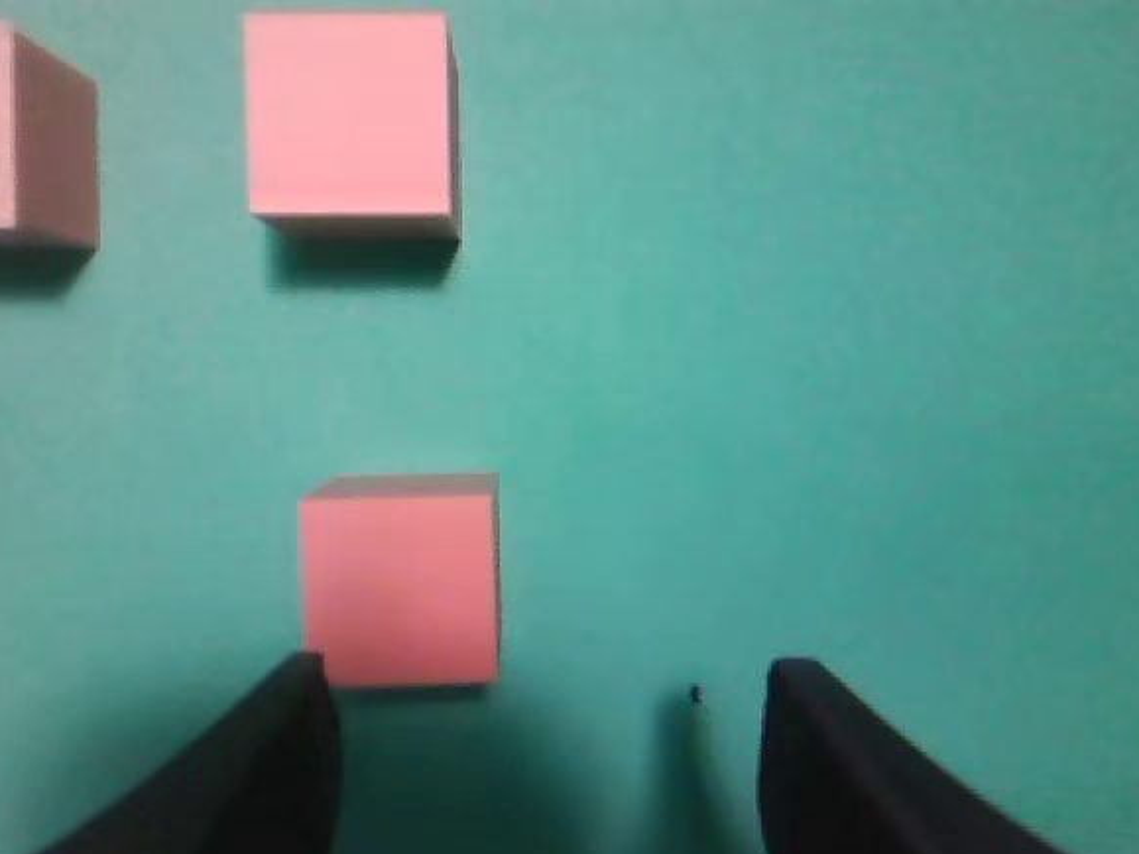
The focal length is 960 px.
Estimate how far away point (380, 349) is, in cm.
17.7
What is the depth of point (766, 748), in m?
0.116
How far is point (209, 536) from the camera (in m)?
0.179
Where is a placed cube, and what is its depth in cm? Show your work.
Location: (402, 583)
Edge pixels: (303, 583), (497, 579)
Apparent size = √((497 - 303)² + (583 - 579)²) = 194 px
True size ≈ 3.0 cm
Distance from the camera = focal length · true size / apparent size = 960 · 3.0 / 194 = 14.8 cm
